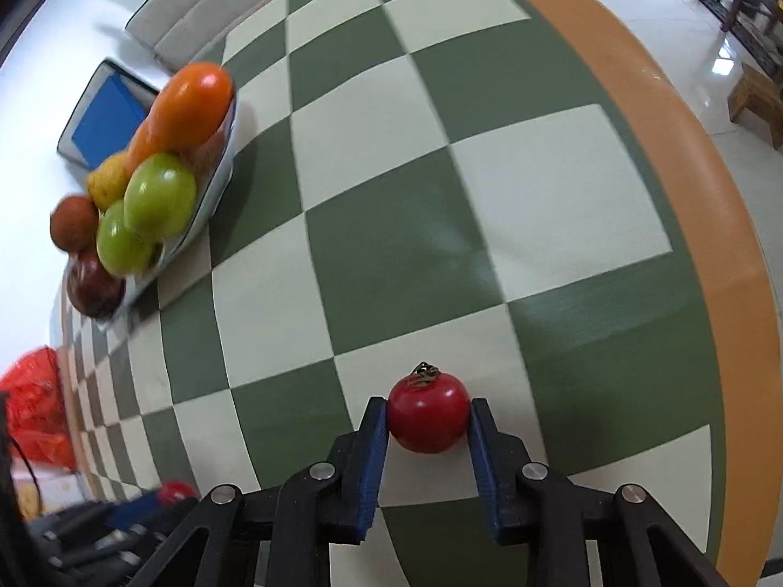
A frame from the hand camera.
The stemmed tomato is roughly 31 mm across.
In the real scene, the fruit plate at (x=210, y=193) and the stemmed tomato at (x=427, y=413) are separated by 169 mm, point to point.
In this photo, of the fruit plate and the checkered bench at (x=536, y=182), the more distant one is the fruit plate.
